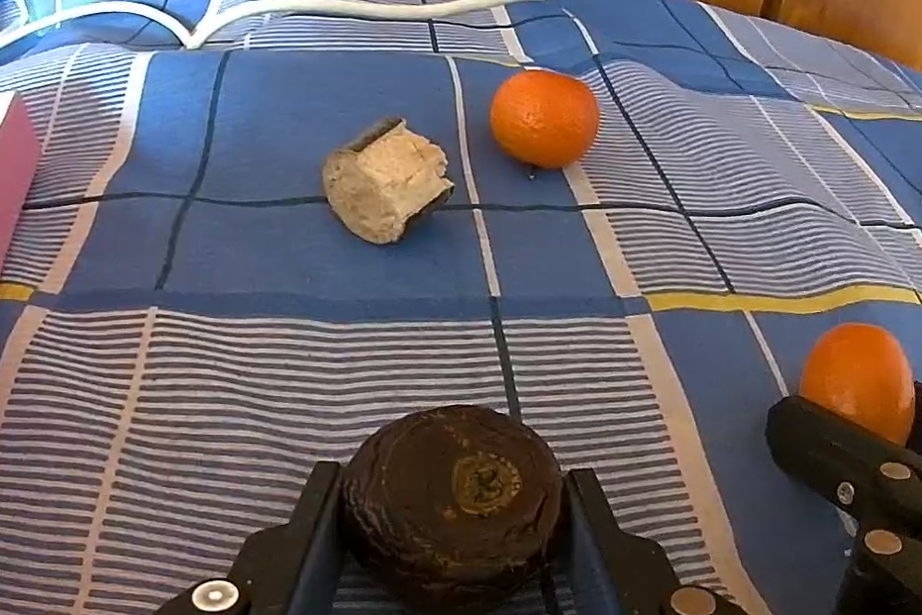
Q: If the robot picked up the beige chunk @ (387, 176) and carried it to the dark round beetroot, would that object end up farther from the camera or closer to it than where it started?
A: closer
Q: Is the beige chunk too wide to fit between the fingers when they open to 7 cm? (Y/N)
A: N.
Q: To land on the dark round beetroot, should the beige chunk move up or down on screen?
A: down
